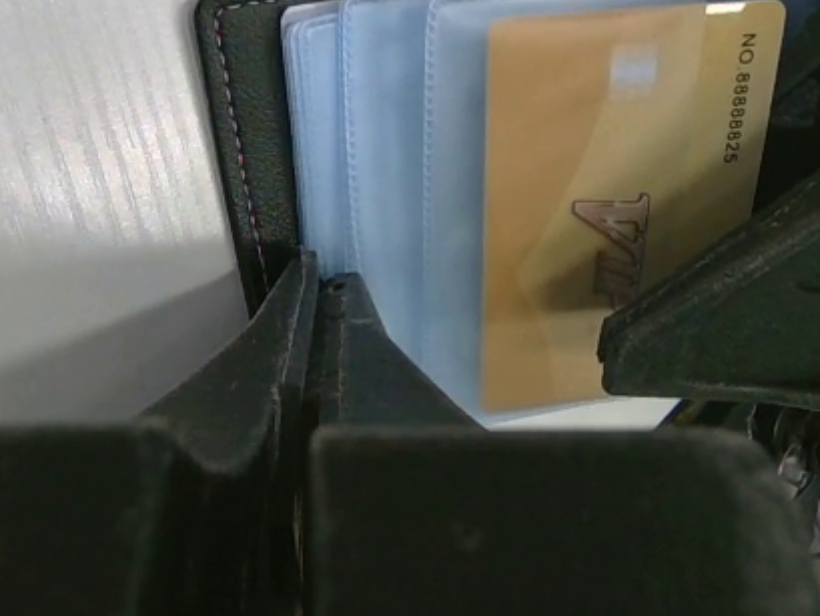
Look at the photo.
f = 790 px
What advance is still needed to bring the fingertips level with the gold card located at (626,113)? 16 mm
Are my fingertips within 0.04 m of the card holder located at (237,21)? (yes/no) no
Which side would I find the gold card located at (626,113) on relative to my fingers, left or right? right
